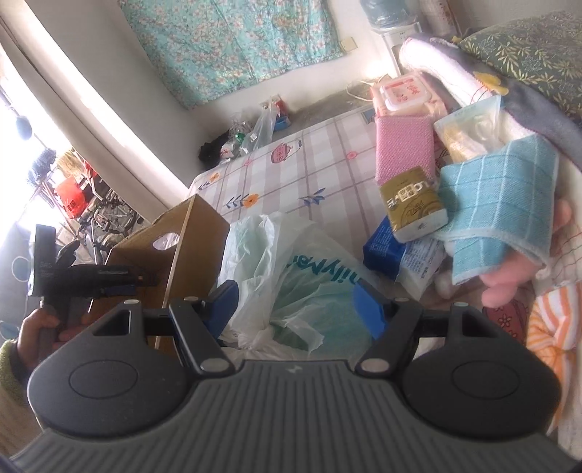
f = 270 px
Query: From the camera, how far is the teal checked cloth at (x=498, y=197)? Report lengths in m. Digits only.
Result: 0.183
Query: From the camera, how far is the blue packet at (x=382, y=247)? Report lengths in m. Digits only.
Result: 0.282
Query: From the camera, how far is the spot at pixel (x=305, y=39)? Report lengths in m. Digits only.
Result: 1.467
